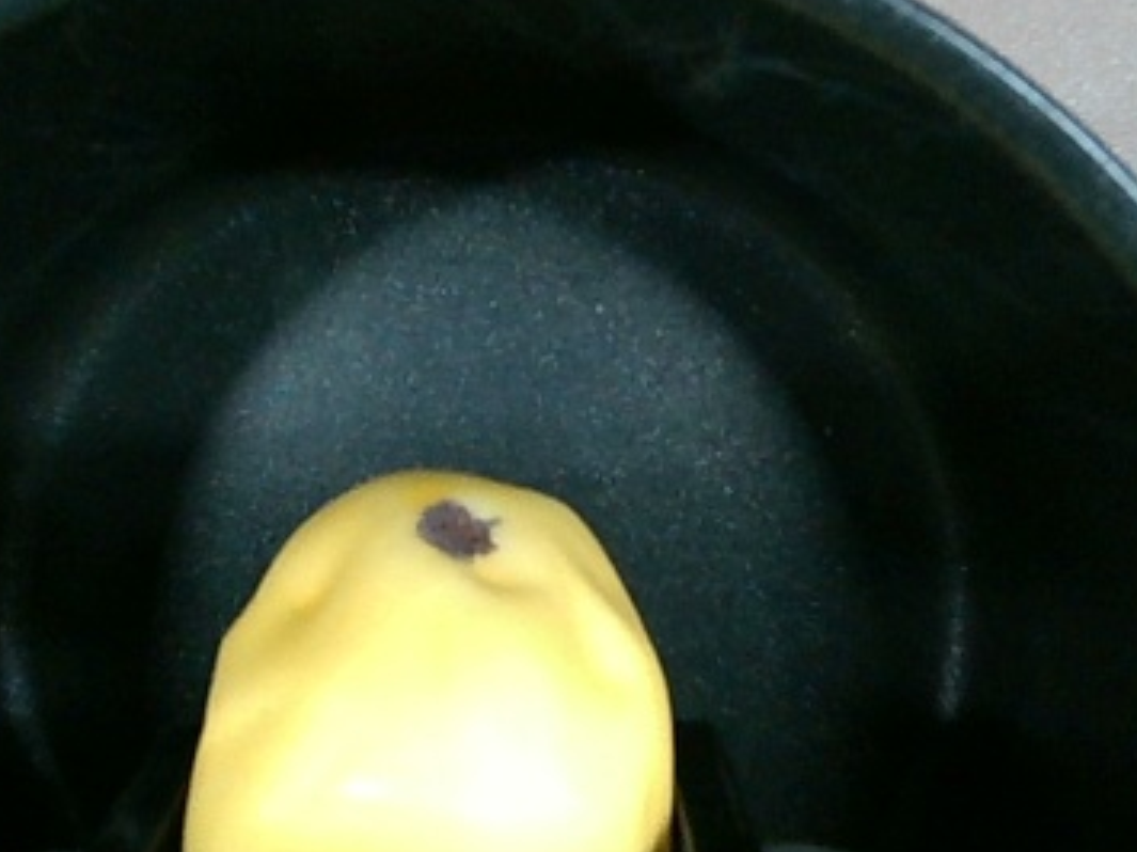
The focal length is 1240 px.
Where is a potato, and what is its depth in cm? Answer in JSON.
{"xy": [427, 805], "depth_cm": 12.2}
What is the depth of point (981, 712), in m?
0.18
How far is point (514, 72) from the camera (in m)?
0.16
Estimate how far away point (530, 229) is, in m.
0.19
